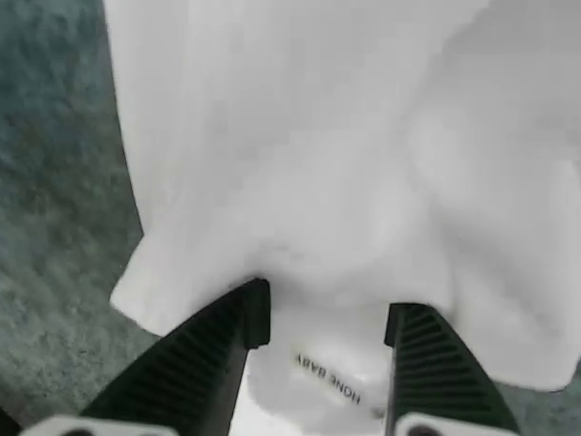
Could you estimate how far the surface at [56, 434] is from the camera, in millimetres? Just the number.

70

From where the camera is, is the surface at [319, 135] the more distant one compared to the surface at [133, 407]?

Yes.

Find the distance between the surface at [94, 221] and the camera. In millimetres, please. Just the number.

140

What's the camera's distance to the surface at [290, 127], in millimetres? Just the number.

116

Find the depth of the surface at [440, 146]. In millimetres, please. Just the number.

115

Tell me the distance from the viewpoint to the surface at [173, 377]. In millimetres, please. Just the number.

90

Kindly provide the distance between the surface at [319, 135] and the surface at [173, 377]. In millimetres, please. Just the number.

69

